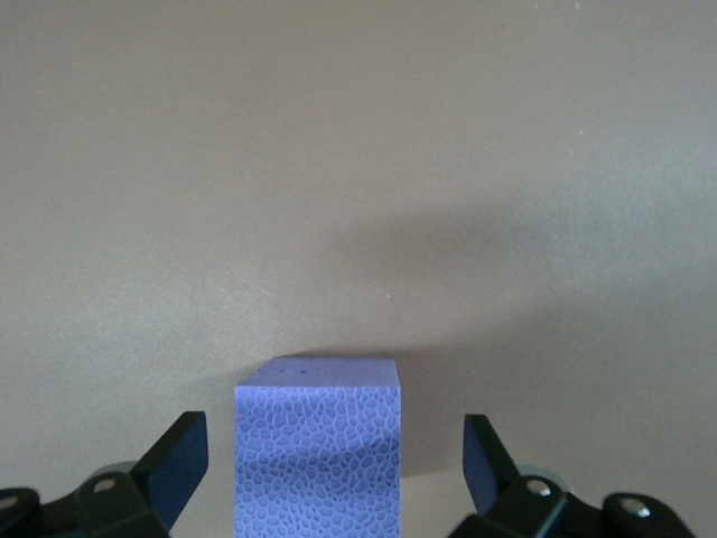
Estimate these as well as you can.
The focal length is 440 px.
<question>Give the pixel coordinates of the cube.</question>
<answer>(317, 460)</answer>
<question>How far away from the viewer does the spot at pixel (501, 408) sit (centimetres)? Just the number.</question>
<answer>21.2</answer>
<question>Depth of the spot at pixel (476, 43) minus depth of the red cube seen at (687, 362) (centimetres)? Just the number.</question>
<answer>Not in the image</answer>
